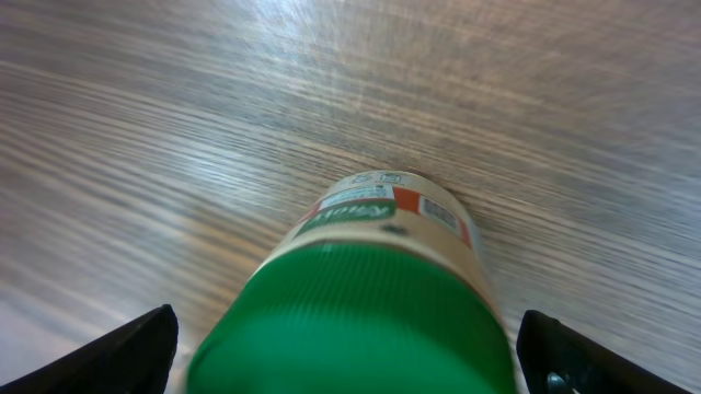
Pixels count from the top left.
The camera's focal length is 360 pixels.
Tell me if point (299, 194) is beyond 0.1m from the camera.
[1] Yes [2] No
1

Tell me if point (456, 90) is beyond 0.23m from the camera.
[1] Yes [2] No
2

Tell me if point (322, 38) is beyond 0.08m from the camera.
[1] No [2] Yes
2

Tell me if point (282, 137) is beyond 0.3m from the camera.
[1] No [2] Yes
1

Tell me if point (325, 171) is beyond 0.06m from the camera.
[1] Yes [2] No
1

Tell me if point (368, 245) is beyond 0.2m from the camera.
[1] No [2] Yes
1

